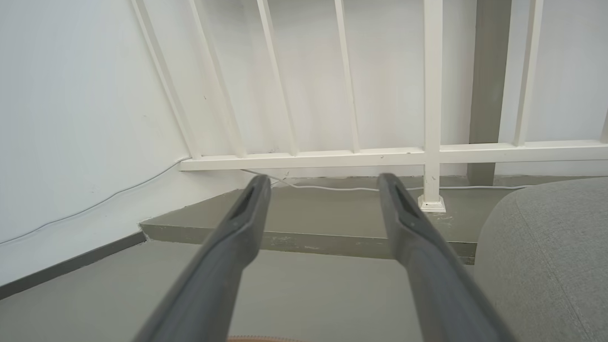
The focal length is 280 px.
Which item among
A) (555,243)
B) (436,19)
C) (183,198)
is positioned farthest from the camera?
(183,198)

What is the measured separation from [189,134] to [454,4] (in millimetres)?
923

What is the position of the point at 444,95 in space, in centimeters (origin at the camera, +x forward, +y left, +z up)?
(85.8, -45.8, 24.6)

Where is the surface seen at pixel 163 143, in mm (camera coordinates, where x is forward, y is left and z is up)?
(956, 491, 96)

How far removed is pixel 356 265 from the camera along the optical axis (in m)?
0.741

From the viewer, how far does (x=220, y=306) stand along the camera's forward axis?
0.068m

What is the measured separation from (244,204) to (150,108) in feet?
3.170

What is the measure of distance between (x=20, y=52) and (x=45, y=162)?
1.050 ft

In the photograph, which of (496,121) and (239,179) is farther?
(239,179)

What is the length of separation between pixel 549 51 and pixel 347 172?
701 mm

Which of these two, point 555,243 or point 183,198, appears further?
point 183,198

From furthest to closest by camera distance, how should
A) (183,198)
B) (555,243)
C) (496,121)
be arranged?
1. (183,198)
2. (496,121)
3. (555,243)

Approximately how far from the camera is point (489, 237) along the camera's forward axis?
16.31 inches

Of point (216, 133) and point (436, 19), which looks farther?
point (216, 133)

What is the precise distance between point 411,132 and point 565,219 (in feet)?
2.193

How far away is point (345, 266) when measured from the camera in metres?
0.745

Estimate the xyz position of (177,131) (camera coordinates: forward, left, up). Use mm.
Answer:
(962, 443, 140)

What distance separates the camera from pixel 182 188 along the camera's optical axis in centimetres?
104.5

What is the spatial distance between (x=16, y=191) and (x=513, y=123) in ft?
4.986

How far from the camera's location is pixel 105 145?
0.883 meters

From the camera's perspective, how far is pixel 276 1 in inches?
34.34

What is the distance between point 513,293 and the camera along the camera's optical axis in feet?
1.032

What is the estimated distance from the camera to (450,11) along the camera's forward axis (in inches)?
29.51
